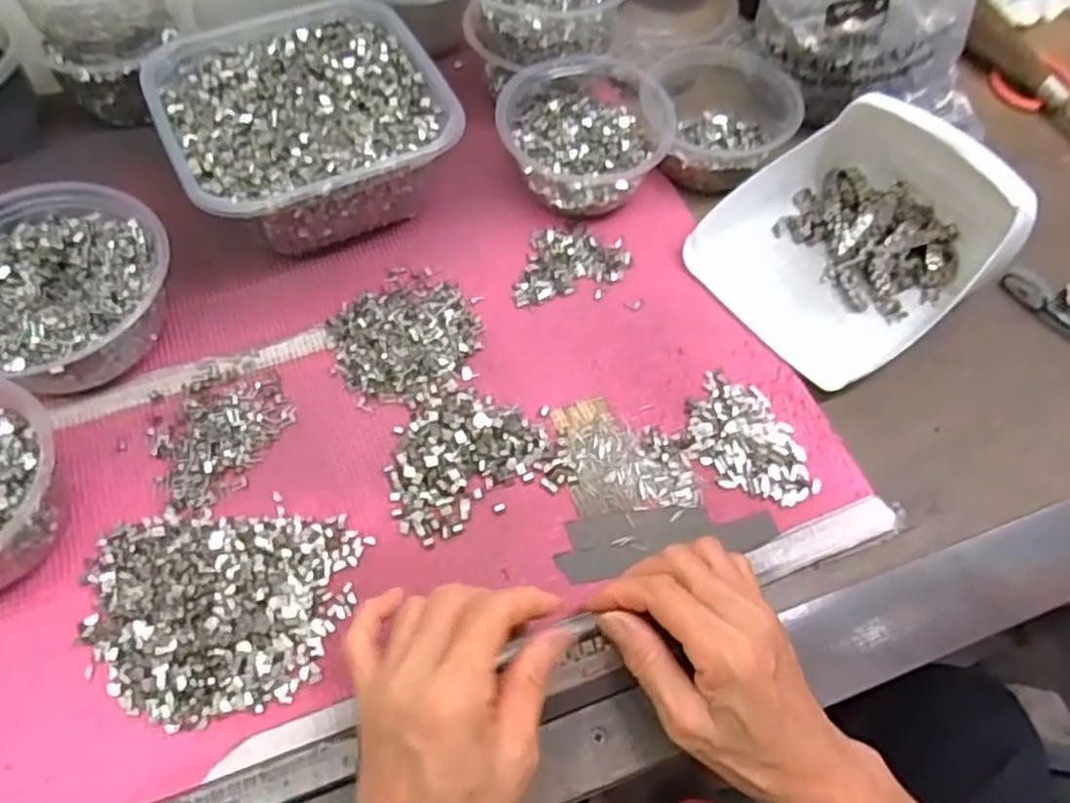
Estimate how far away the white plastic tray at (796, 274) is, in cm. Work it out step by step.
Edge pixels: (753, 333), (987, 146)
True span ≈ 19.5 cm
Span in pixels = √((987 − 753)² + (333 − 146)²) = 300 px
Focal length ≈ 730 px
Depth = focal length × true span ÷ span in pixels = 730 × 19.5 ÷ 300 = 47.5 cm
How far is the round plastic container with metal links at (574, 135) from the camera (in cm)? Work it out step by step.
Edge pixels: (496, 127), (677, 127)
True span ≈ 12.8 cm
Span in pixels = 677 − 496 = 181 px
Depth = focal length × true span ÷ span in pixels = 730 × 12.8 ÷ 181 = 51.6 cm
